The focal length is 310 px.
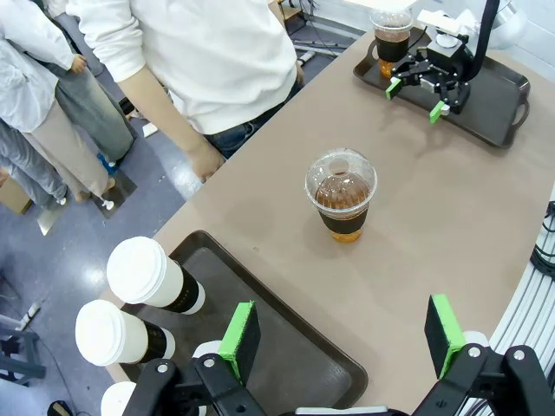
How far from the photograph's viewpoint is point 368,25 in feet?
6.605

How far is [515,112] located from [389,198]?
0.395 meters

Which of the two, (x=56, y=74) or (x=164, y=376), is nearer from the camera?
(x=164, y=376)

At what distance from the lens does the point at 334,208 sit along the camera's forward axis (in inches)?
15.12

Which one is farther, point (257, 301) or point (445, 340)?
point (257, 301)

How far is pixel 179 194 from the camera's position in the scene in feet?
5.890

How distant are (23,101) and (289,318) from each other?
1.609m

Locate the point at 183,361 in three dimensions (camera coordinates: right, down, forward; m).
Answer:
(-0.157, 0.249, 0.469)

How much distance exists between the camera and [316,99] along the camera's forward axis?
66.7 centimetres

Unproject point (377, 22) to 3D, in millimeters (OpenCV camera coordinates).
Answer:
(204, -386, 537)

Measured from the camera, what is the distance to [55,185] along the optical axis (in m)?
1.948

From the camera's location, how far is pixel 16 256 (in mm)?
1938

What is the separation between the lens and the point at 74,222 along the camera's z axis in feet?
6.285

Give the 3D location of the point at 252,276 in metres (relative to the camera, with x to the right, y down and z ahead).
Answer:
(-0.039, 0.101, 0.493)

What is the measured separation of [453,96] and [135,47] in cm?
59.1

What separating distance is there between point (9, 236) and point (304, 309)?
9.578ft

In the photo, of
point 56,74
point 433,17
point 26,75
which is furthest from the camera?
point 56,74

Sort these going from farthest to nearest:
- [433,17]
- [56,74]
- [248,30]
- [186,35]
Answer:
1. [56,74]
2. [248,30]
3. [186,35]
4. [433,17]

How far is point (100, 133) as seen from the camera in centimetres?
179.0

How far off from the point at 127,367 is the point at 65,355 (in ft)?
5.084

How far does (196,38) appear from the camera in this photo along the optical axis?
51.7cm

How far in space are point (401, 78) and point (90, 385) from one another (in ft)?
6.363

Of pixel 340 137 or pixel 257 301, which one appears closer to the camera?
pixel 257 301
